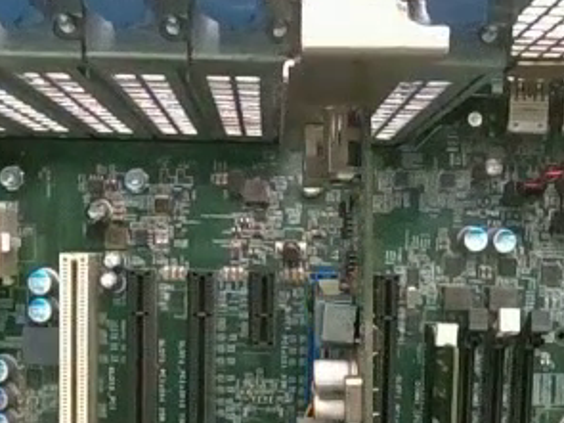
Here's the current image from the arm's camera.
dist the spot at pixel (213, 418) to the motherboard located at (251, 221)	69 millimetres
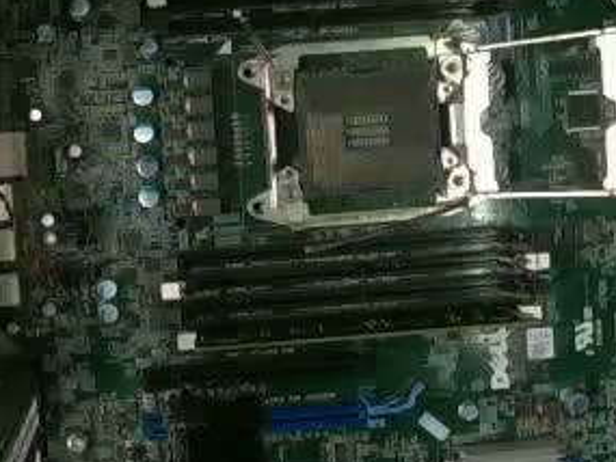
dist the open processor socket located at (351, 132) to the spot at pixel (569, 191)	95 millimetres
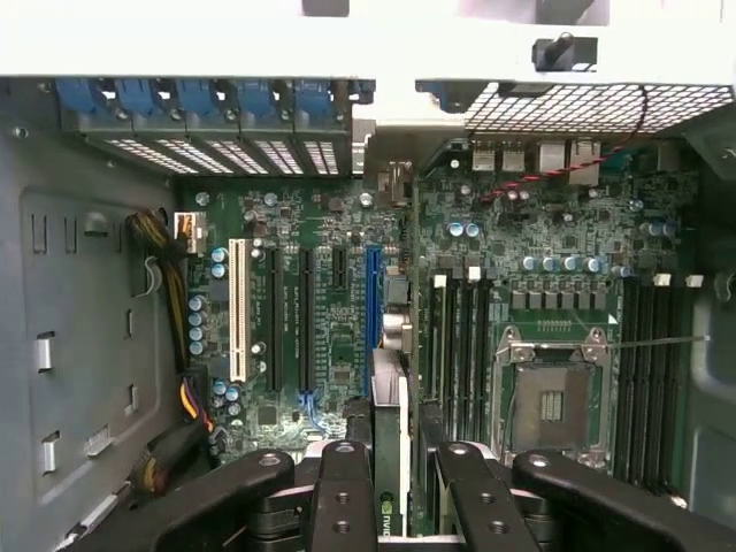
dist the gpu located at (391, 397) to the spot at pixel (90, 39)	137 millimetres
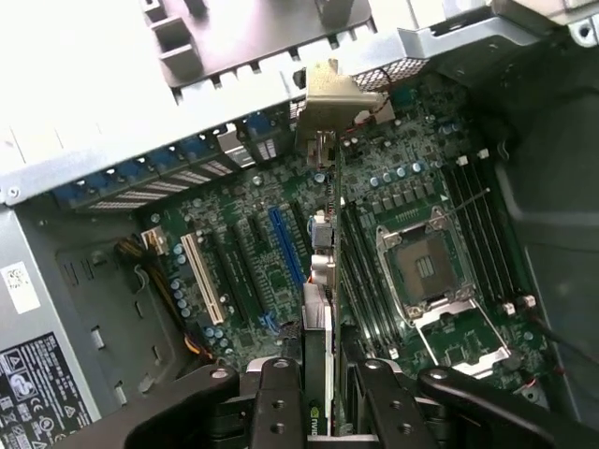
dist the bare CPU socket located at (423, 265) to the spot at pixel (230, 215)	188 millimetres
